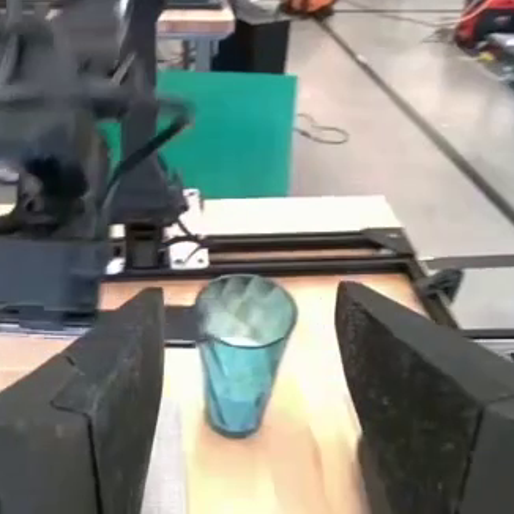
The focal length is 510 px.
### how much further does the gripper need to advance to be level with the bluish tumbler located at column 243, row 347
26.7 centimetres

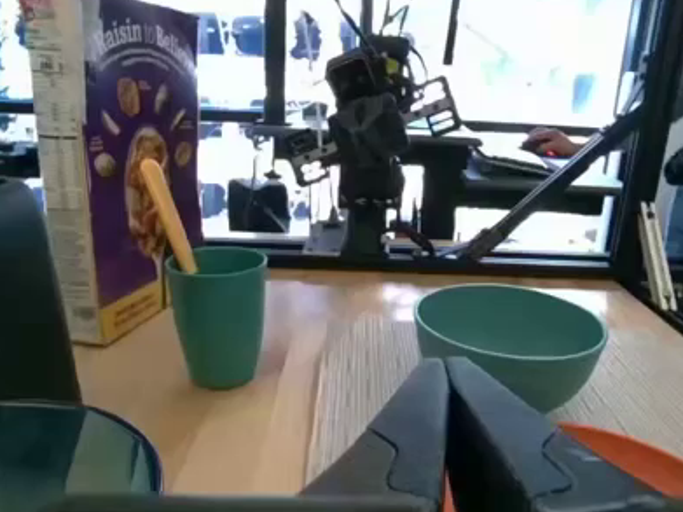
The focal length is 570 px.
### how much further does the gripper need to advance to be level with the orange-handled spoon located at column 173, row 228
34.3 centimetres

